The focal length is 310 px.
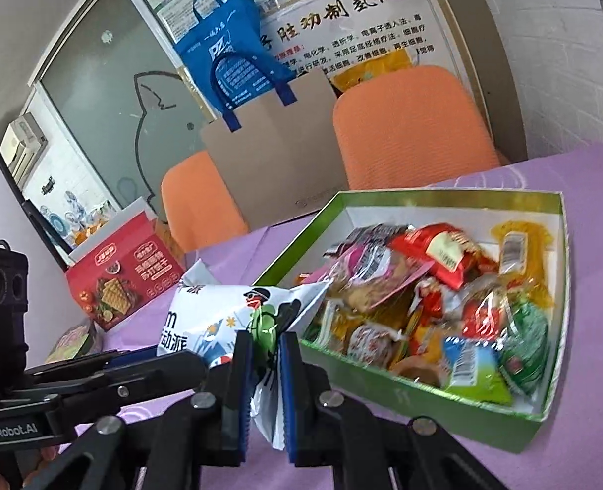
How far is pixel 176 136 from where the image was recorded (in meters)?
1.197

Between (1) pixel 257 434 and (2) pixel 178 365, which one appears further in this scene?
(1) pixel 257 434

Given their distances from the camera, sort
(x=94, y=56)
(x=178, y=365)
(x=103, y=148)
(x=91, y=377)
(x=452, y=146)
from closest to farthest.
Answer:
1. (x=91, y=377)
2. (x=178, y=365)
3. (x=452, y=146)
4. (x=94, y=56)
5. (x=103, y=148)

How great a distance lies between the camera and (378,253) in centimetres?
24.2

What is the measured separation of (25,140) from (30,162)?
25.2cm

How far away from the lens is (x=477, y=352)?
166mm

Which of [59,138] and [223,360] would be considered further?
[59,138]

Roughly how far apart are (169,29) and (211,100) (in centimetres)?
39.6

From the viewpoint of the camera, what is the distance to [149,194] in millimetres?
1426

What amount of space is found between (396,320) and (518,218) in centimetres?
16.8

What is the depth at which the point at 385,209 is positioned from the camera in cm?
36.0

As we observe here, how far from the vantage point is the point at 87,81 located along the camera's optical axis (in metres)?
1.052

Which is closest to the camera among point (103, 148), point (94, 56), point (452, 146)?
point (452, 146)

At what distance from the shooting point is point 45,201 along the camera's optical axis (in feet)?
5.445

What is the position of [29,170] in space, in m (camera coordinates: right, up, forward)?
(-1.877, 0.579, 1.461)

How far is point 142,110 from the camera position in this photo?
3.713 feet

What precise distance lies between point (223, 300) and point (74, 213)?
2176 mm

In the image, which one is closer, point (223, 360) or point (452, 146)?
point (223, 360)

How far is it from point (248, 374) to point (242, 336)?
0.070 ft

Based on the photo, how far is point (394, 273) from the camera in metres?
0.228

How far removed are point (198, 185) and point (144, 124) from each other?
52.1 cm

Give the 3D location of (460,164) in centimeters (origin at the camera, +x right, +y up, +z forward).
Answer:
(36.8, 18.6, 61.6)

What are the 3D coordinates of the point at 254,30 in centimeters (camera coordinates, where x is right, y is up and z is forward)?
(-11.5, 62.9, 72.4)
